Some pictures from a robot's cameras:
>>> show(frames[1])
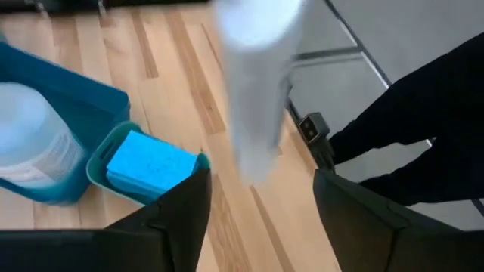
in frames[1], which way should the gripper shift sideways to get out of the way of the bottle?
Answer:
Right
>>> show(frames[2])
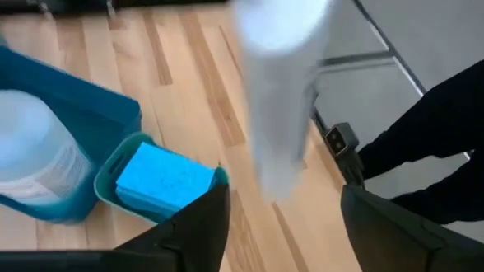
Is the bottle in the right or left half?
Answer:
Left
